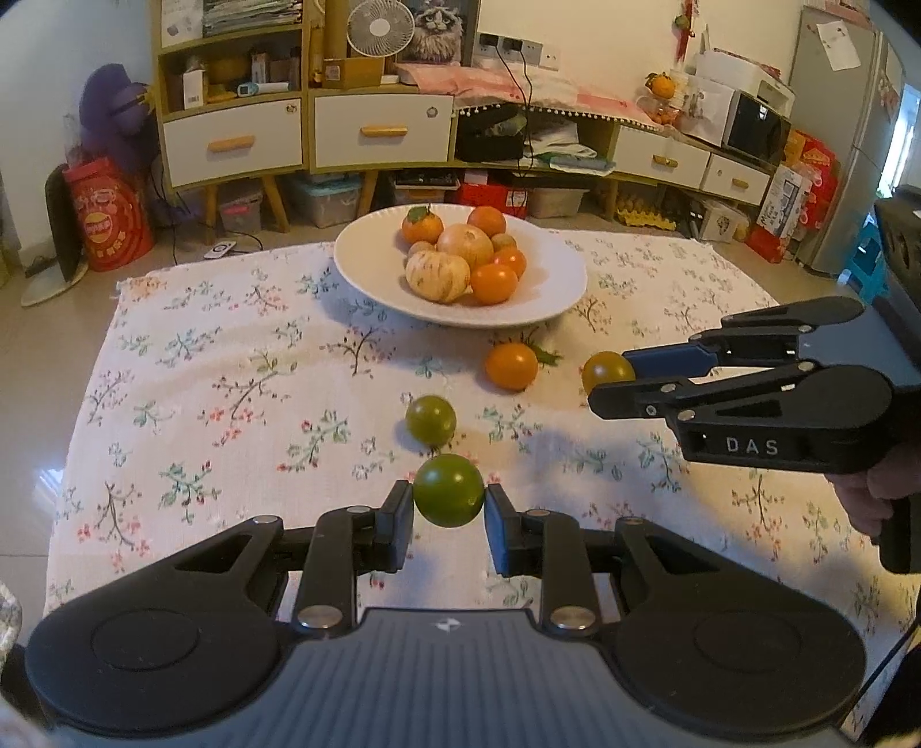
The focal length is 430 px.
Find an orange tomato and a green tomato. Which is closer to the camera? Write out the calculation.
Orange tomato: at (494, 284), depth ≈ 32.8 cm
Green tomato: at (449, 492), depth ≈ 14.4 cm
Compare the depths: 14.4 < 32.8
Answer: green tomato
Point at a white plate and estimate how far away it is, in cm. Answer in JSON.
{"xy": [369, 253], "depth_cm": 34.6}
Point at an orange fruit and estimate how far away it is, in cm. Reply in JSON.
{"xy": [487, 219], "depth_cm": 37.2}
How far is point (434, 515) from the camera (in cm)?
14.6
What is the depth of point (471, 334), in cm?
32.3
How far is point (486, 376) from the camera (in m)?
0.298
